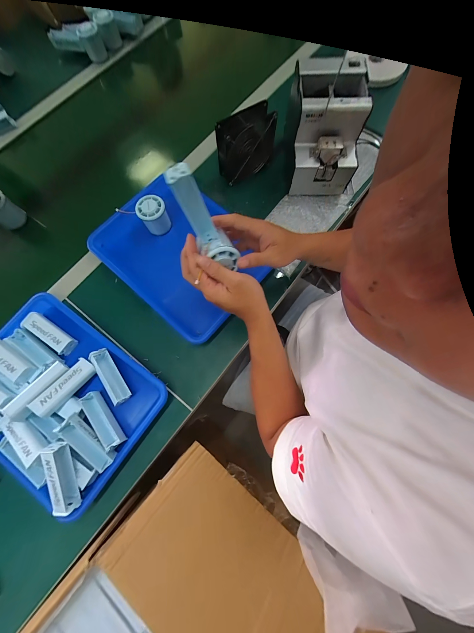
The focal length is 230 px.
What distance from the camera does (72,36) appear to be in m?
0.652

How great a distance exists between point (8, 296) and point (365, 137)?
1.161m

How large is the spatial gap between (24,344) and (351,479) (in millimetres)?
548

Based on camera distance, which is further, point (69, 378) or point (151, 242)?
point (151, 242)

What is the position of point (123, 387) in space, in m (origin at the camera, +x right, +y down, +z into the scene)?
(-0.201, 0.125, 0.409)

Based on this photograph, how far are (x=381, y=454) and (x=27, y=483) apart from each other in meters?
0.514

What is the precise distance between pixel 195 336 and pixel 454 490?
0.365 m

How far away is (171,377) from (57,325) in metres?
0.247

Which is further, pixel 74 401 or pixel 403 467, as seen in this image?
pixel 74 401

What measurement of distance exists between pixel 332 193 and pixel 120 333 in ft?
1.799

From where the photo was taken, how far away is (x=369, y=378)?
211 millimetres

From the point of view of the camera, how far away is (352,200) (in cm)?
52.5

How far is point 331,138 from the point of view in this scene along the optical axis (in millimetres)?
436

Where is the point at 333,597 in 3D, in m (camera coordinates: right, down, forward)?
(0.120, 0.350, 0.288)

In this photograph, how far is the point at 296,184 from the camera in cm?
48.7

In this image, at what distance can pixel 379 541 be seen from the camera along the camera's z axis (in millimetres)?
155

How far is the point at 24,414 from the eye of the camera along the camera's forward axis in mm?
369

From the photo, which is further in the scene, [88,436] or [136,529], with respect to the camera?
[88,436]

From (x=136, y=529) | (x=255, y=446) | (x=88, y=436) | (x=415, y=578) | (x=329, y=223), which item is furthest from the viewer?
(x=255, y=446)

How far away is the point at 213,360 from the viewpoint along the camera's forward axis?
1.498 ft

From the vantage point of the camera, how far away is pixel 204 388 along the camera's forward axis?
0.449 m

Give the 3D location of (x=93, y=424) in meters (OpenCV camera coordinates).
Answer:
(-0.243, 0.183, 0.392)

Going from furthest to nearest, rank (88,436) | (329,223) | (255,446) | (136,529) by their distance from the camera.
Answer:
(255,446) → (329,223) → (88,436) → (136,529)
